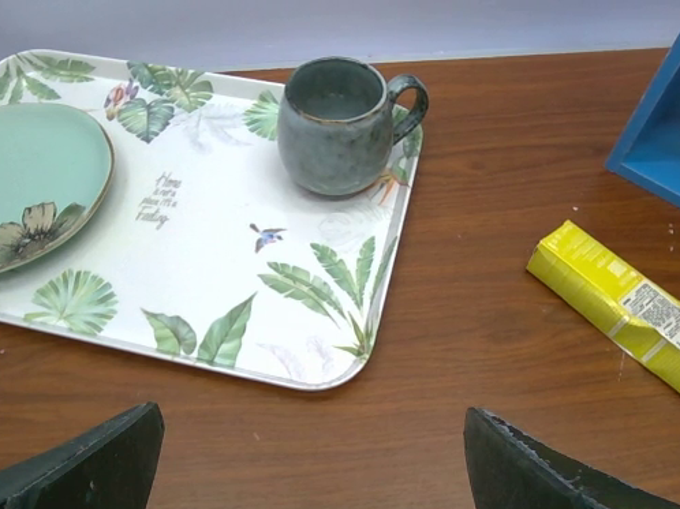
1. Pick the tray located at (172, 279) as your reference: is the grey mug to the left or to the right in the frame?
Right
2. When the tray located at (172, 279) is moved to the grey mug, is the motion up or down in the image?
Up
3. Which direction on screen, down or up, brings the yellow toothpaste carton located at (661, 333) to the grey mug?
Up
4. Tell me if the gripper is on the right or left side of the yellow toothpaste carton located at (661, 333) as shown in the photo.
Left
